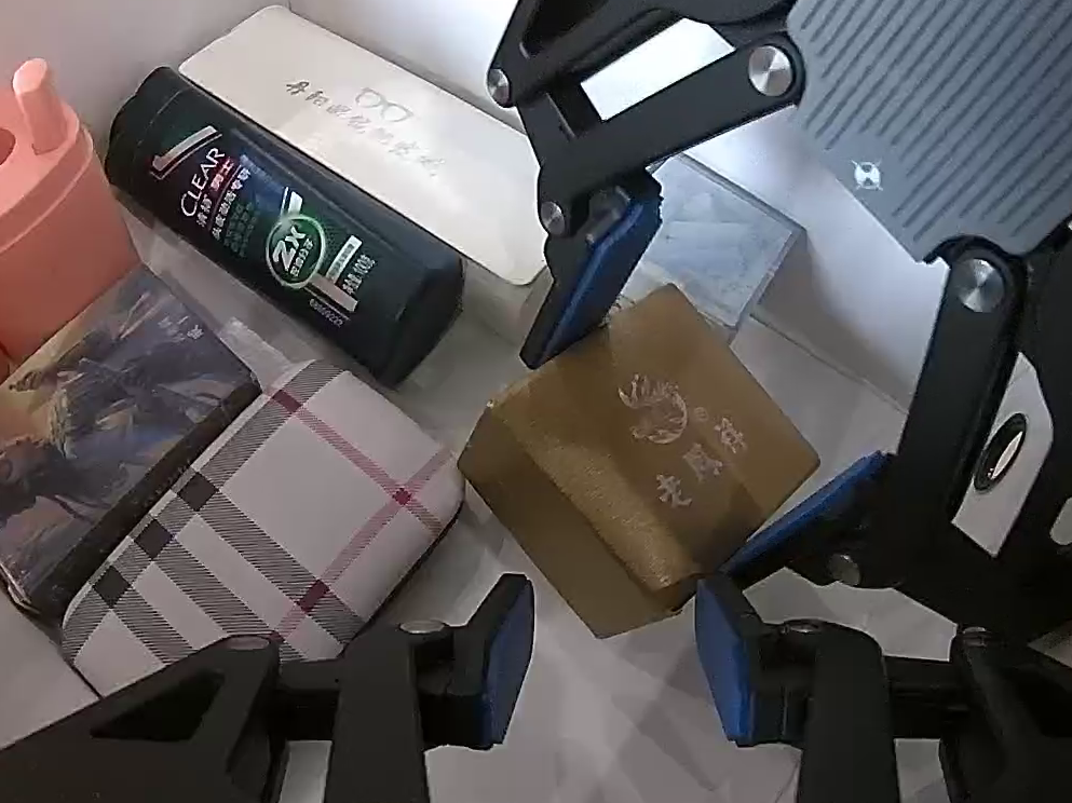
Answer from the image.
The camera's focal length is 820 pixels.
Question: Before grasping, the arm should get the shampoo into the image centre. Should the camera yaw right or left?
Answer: Left

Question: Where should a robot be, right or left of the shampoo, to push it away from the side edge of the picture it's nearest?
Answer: Left

